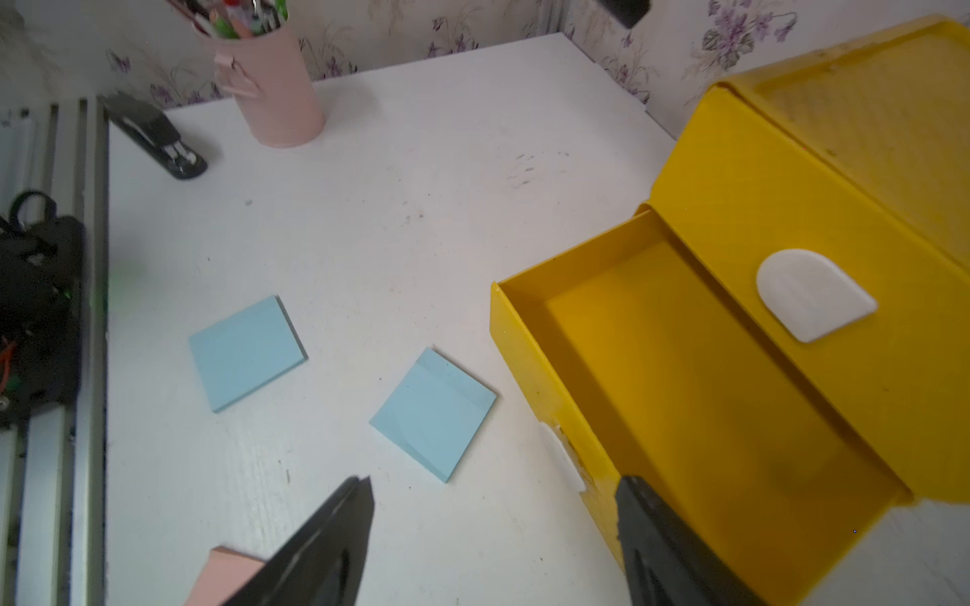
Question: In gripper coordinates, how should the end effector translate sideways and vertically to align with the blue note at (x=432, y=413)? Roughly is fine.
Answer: Left: 5 cm; down: 12 cm

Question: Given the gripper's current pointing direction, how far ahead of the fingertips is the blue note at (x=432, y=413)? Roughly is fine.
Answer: Approximately 16 cm

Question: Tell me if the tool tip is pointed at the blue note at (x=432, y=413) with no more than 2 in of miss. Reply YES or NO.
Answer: NO

